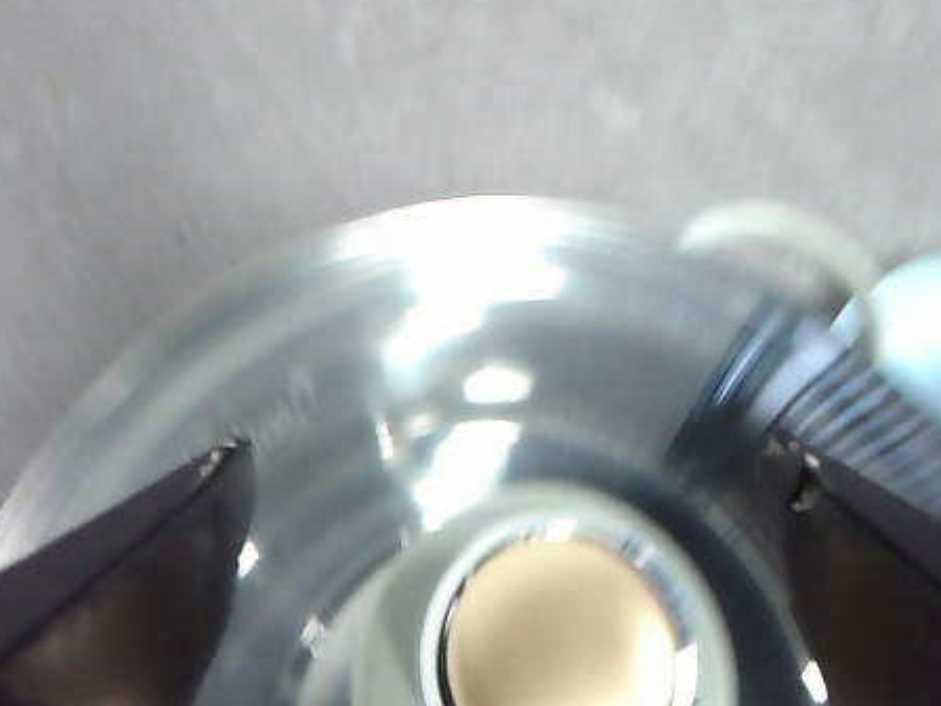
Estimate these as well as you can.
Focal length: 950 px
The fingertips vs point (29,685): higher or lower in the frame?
higher
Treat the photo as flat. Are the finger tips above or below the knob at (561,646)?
above
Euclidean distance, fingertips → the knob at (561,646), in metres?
0.046
